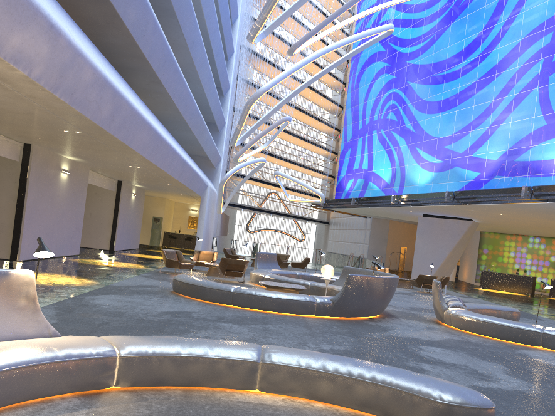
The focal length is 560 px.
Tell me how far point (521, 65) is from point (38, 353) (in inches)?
1018

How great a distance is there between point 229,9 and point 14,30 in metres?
33.9

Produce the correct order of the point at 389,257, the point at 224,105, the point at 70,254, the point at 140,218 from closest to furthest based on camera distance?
the point at 70,254
the point at 140,218
the point at 224,105
the point at 389,257

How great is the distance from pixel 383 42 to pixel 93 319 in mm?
34372

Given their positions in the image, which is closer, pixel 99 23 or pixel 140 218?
pixel 99 23

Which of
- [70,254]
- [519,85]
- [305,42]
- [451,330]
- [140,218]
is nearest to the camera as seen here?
[451,330]

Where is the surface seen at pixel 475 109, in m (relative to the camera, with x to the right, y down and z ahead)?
(9.91, -4.91, 28.14)

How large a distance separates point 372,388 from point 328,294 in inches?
401

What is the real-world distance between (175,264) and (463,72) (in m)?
19.7

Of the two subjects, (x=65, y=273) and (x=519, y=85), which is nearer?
(x=65, y=273)

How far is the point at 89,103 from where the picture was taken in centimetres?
1067

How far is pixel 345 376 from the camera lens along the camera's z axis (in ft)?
16.9

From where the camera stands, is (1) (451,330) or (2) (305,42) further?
(2) (305,42)

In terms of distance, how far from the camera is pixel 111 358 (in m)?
4.85

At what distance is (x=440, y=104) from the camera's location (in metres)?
31.1

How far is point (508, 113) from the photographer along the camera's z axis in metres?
25.8

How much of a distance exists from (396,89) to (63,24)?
29.7m

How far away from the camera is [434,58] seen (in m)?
32.2

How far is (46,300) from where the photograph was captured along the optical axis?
9667mm

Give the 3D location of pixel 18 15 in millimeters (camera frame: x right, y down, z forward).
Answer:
(-3275, -2426, 7155)

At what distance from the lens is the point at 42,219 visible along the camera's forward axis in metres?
17.6

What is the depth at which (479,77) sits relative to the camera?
92.5ft

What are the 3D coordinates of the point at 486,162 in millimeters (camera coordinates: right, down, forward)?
(10008, -2169, 26764)
